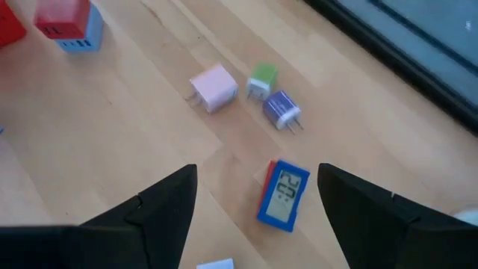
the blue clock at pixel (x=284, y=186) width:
3.5 centimetres
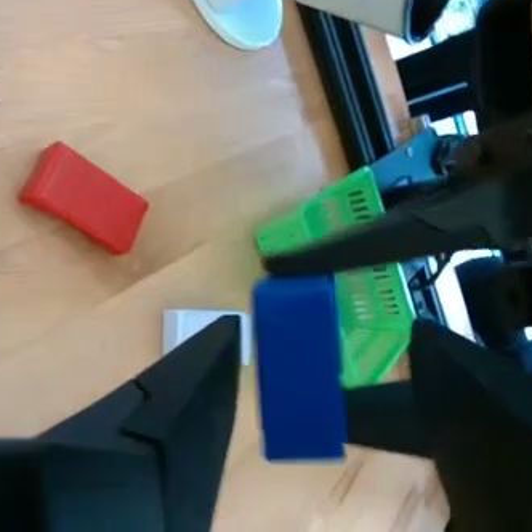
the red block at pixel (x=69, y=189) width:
3.3 centimetres
